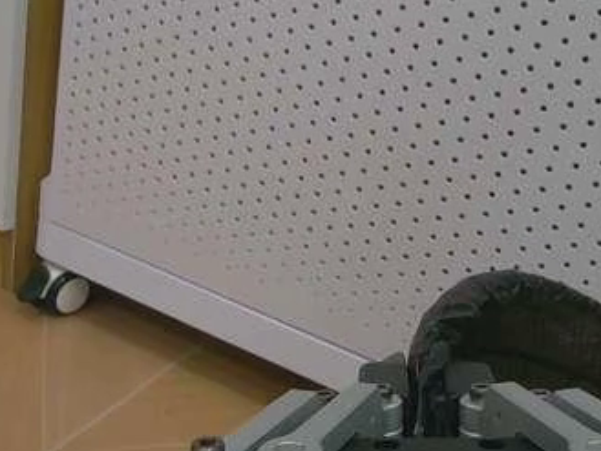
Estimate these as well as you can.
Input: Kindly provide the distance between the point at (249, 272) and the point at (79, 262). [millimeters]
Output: 192 millimeters
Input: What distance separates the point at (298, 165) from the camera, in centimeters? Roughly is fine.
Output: 59 centimeters
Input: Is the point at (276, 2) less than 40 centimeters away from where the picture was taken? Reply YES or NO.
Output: NO
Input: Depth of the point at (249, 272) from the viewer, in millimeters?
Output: 639 millimeters
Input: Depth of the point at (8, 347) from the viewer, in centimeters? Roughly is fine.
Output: 70 centimeters
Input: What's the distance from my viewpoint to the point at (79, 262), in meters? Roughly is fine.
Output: 0.73 meters
